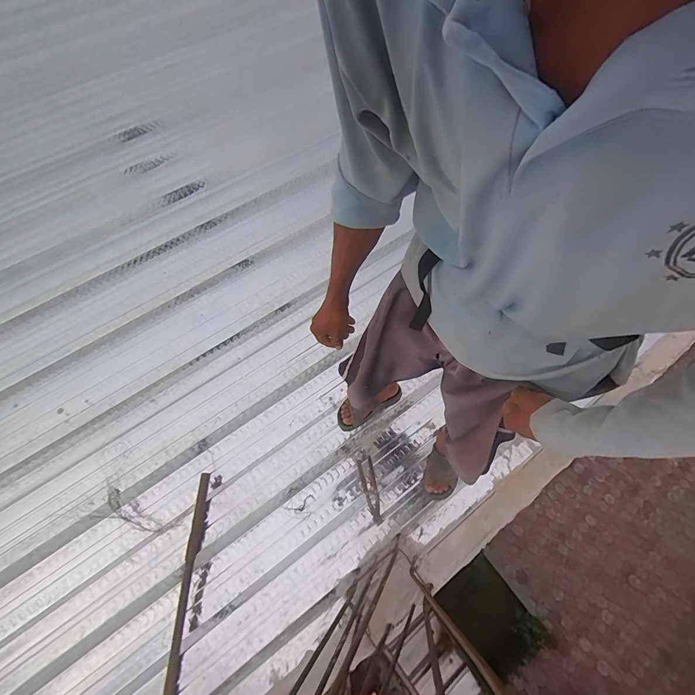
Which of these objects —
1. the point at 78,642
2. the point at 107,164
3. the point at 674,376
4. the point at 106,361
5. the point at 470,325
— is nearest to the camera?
the point at 674,376

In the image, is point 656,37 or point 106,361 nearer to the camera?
point 656,37

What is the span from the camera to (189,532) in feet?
3.935

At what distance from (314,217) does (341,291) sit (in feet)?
4.370

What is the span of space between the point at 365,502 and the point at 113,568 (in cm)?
90.0

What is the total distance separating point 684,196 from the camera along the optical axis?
6.69 inches

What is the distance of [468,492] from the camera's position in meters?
1.275

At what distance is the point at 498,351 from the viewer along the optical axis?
0.496 metres

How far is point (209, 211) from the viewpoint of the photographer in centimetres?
191.9

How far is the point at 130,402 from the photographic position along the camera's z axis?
152.6 centimetres

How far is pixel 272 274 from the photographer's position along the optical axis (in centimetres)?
168.1

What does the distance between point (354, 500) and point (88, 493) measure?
1.008m

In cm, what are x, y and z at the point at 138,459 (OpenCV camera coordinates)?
(-81.2, 43.5, 136.7)

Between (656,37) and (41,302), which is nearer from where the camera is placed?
(656,37)

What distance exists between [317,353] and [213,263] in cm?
75.8

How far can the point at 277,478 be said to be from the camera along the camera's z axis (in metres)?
1.259

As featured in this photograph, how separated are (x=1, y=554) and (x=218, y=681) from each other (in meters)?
0.948

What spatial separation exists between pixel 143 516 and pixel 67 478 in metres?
0.383

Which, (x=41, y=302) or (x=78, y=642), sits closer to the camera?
(x=78, y=642)

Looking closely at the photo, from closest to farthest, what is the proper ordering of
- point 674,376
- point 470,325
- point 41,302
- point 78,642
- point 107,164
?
1. point 674,376
2. point 470,325
3. point 78,642
4. point 41,302
5. point 107,164

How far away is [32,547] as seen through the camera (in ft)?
4.209

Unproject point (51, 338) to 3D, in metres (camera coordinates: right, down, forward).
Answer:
(-1.431, -0.044, 1.702)

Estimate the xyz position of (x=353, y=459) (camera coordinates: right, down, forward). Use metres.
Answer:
(0.023, 0.424, 1.334)
